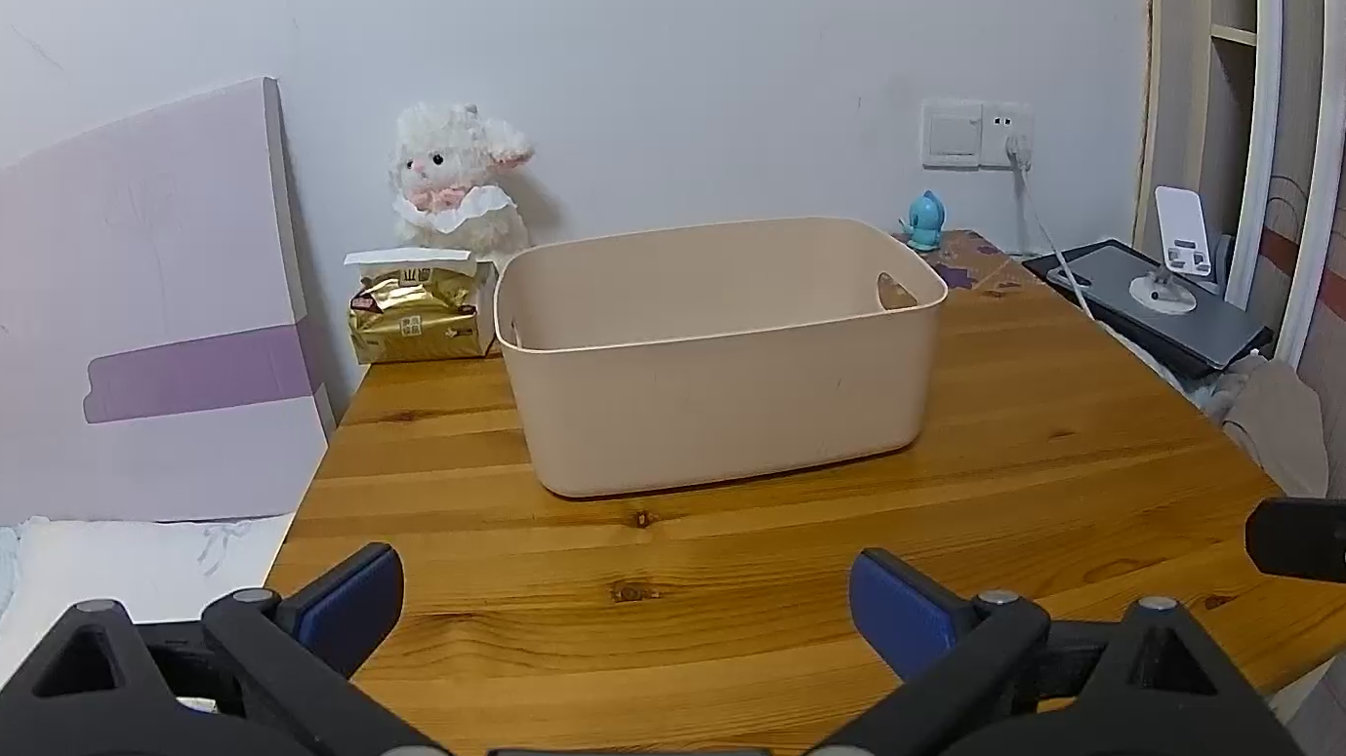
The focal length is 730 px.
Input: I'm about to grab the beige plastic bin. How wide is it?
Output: Somewhere near 26.2 cm.
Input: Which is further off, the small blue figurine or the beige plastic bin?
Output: The small blue figurine is more distant.
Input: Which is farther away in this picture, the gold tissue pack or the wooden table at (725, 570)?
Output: The gold tissue pack is farther.
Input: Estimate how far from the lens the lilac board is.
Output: 74.8 cm.
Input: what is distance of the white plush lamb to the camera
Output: 70.7 cm.
